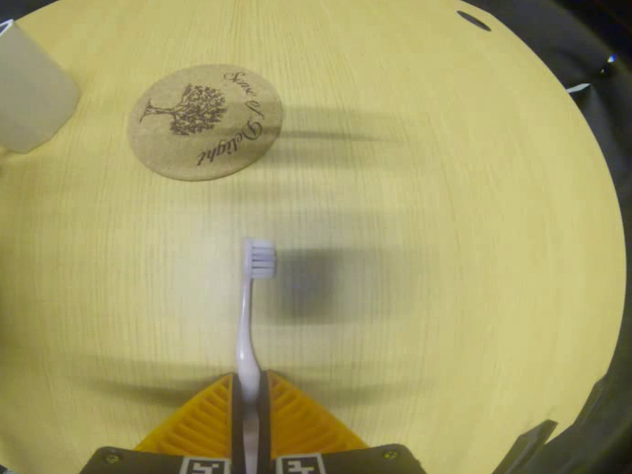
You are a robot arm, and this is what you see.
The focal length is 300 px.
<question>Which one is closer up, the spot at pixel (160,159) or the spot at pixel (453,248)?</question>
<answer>the spot at pixel (160,159)</answer>
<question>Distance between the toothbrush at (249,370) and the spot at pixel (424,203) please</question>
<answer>approximately 132 mm</answer>
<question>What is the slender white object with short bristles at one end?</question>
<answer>A toothbrush</answer>
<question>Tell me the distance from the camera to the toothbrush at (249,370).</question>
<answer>approximately 122 mm</answer>
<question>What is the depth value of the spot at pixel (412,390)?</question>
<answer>approximately 141 mm</answer>
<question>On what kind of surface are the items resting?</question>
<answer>The items are resting on a rounded, pale yellow tabletop with a wood-grain appearance.</answer>
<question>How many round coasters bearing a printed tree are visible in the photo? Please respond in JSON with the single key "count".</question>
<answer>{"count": 1}</answer>
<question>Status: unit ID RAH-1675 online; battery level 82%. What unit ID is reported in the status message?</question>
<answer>RAH-1675</answer>
